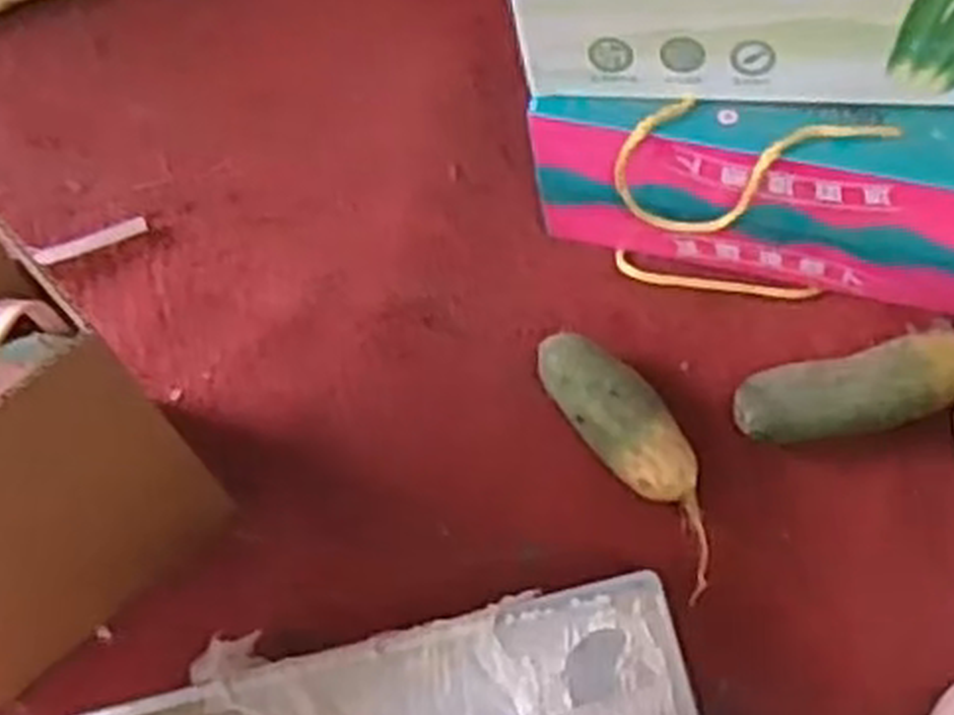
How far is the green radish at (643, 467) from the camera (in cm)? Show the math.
Edge pixels: (542, 339), (708, 577)
Actual span ≈ 19.0 cm
Span in pixels = sqrt((708 - 542)^2 + (577 - 339)^2) = 290 px
Focal length ≈ 1190 px
Distance = focal length * actual span / span in pixels = 1190 * 19.0 / 290 = 78.0 cm
